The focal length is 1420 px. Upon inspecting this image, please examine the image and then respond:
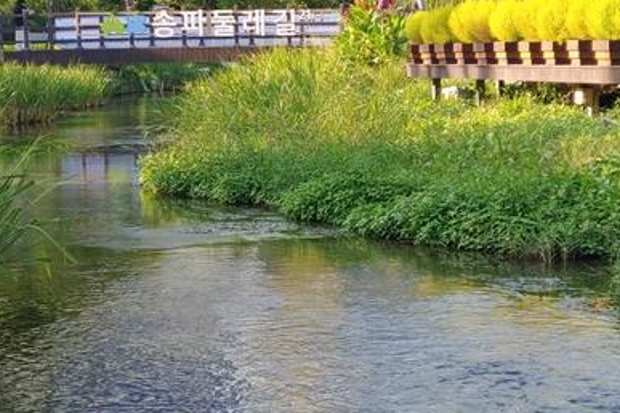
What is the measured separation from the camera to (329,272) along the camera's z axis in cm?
1022

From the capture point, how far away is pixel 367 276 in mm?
10038

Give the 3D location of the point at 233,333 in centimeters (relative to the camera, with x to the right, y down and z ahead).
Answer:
(-45, 74, 821)

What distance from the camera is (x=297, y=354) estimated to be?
7.66 metres

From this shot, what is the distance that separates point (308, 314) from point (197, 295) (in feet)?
3.29

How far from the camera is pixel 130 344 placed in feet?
26.1

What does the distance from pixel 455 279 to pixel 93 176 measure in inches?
333

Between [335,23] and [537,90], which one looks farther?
[335,23]

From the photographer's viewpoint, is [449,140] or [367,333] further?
[449,140]

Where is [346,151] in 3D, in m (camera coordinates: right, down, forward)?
(0.37, -0.56, 14.29)

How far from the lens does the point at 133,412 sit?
652 centimetres

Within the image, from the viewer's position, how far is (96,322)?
8.59 metres

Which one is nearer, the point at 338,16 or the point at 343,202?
the point at 343,202

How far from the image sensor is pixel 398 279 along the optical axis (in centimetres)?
987

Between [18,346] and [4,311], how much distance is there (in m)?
1.10

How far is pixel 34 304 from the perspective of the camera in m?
9.20

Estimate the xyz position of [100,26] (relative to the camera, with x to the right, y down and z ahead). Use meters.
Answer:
(-5.83, -5.00, 39.32)

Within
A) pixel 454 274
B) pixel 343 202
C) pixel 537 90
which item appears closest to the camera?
pixel 454 274

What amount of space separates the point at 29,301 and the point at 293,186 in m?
4.89

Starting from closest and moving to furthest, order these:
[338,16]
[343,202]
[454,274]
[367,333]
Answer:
1. [367,333]
2. [454,274]
3. [343,202]
4. [338,16]

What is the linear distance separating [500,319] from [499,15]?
418 inches

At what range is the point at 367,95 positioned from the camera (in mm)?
16980

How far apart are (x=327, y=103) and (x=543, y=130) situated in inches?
125
